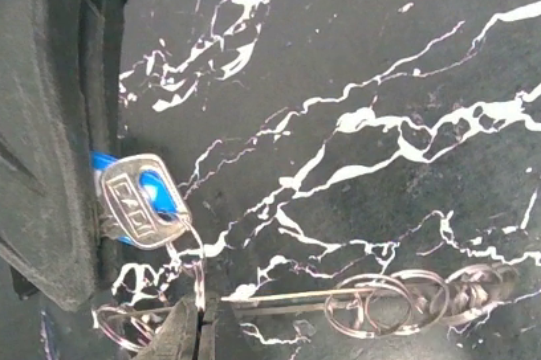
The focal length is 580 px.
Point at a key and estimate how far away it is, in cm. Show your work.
Pixel: (137, 211)
Edge pixels: (142, 154), (142, 249)
Size in pixels = 249 - 154 = 95 px
Actual size ≈ 2.5 cm
Distance = focal length × actual size / size in pixels = 580 × 2.5 / 95 = 15.3 cm
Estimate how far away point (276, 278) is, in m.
0.32
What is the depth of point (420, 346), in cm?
27.1
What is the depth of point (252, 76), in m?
0.34
